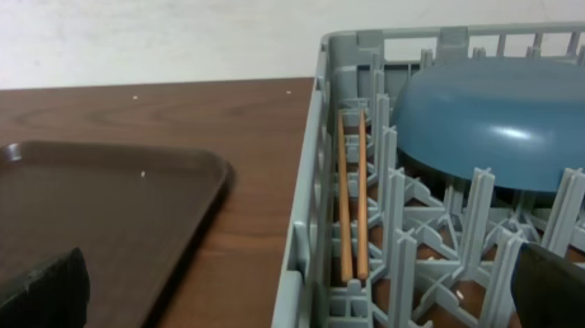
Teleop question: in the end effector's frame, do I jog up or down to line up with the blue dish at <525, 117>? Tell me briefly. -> You'd move down.
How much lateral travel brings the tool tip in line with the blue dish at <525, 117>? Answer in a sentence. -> Measured left/right from the fingertips, the blue dish at <525, 117> sits 14.4cm to the right.
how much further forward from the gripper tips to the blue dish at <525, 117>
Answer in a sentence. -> The along-axis distance from the fingertips to the blue dish at <525, 117> works out to 17.7cm.
